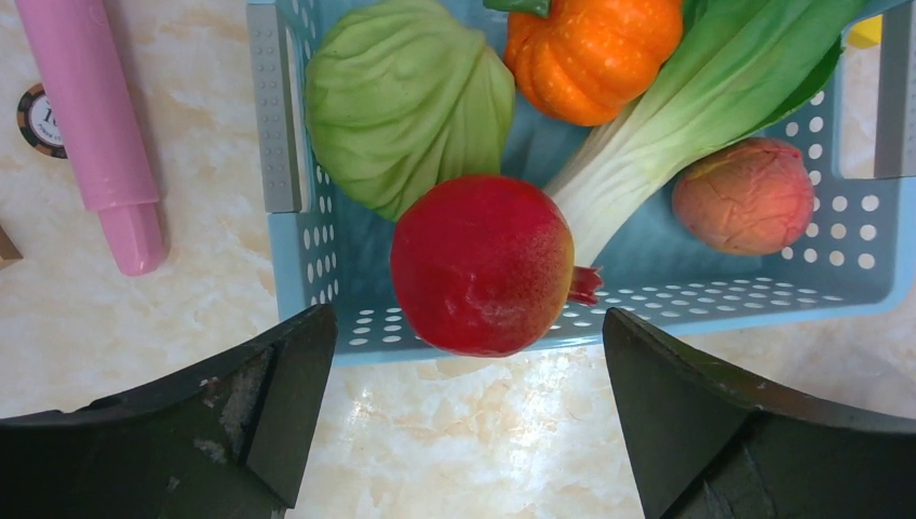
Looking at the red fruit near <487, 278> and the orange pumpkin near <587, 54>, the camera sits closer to the red fruit.
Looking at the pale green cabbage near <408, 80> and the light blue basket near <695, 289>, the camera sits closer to the pale green cabbage.
